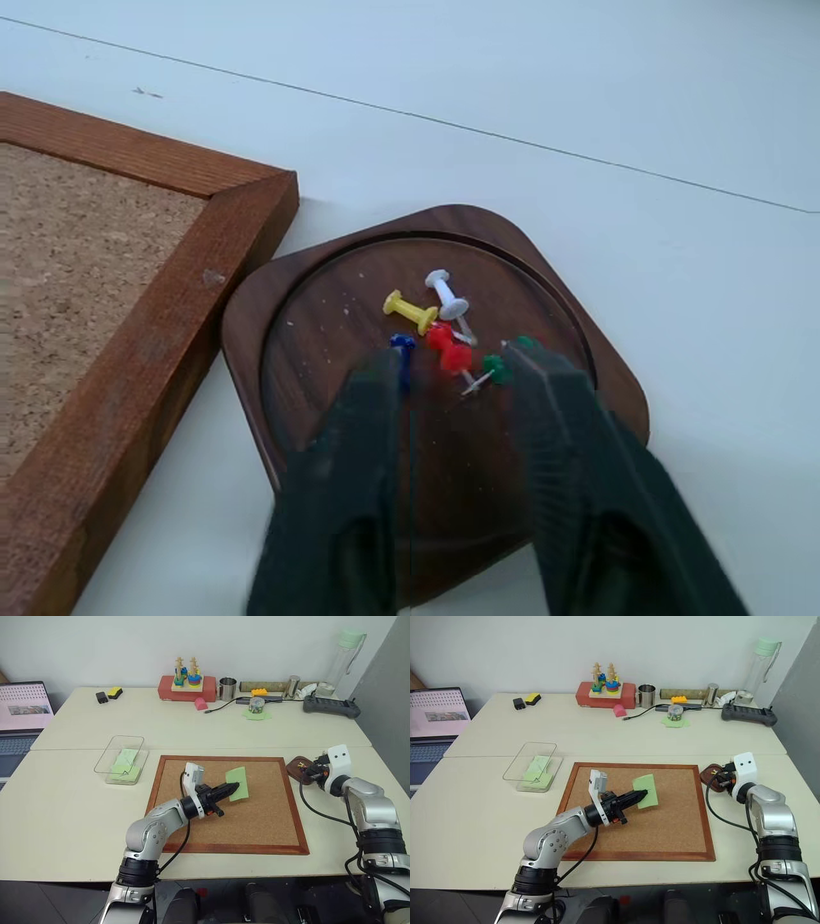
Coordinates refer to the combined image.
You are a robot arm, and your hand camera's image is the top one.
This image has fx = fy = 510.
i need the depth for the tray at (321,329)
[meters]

0.127 meters.

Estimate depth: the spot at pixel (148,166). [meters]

0.145 meters.

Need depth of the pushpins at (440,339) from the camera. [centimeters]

12.6 centimeters.

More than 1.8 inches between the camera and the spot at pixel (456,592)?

Yes.

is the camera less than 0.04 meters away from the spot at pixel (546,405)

No.

